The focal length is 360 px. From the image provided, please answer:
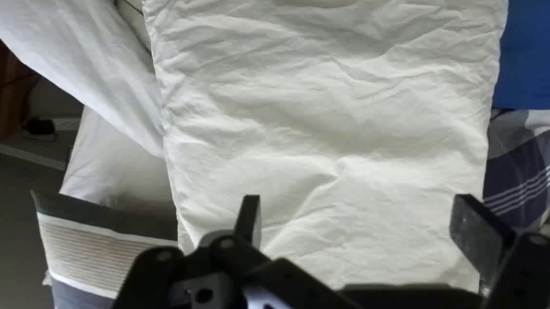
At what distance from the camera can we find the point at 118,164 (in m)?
0.620

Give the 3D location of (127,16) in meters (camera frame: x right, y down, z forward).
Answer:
(-0.194, -0.182, 0.482)

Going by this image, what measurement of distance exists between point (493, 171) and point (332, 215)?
0.249 metres

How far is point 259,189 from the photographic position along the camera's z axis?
45.0 centimetres

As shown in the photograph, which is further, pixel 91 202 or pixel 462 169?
pixel 91 202

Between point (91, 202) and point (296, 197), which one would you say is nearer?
point (296, 197)

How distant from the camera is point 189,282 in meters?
0.103

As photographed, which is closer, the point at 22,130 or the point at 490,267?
the point at 490,267

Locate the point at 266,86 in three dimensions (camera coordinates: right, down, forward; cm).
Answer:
(-0.9, -7.6, 40.4)

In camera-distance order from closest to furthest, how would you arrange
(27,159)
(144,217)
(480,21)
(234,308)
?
(234,308), (480,21), (144,217), (27,159)

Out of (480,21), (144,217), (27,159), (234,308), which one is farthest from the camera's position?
(27,159)

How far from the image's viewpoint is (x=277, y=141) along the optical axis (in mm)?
426

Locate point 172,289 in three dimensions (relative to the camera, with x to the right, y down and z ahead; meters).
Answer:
(-0.028, 0.038, 0.099)

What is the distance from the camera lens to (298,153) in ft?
1.421

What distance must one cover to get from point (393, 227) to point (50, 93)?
115.9 cm

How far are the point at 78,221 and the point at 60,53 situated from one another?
0.247m

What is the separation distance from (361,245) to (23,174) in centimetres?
114.5

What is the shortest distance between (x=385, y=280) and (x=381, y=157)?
0.648ft

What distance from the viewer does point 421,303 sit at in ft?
0.288

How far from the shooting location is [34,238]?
1087mm

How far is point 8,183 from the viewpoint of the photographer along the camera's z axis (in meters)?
1.143

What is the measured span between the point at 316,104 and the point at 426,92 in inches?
5.17

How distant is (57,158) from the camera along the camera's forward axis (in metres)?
1.211
